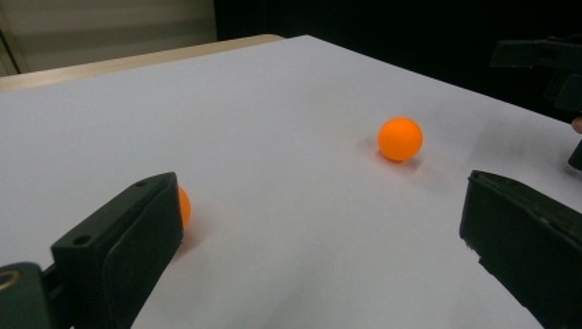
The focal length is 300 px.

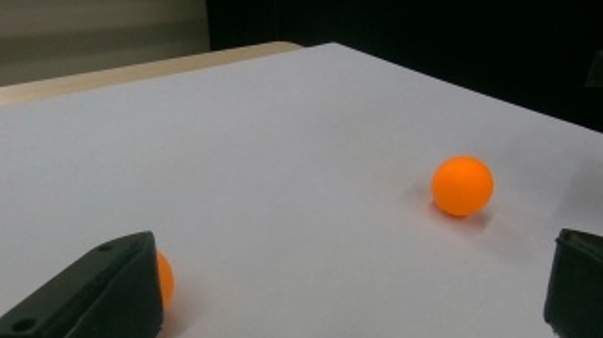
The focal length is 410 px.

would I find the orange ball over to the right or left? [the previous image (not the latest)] Right.
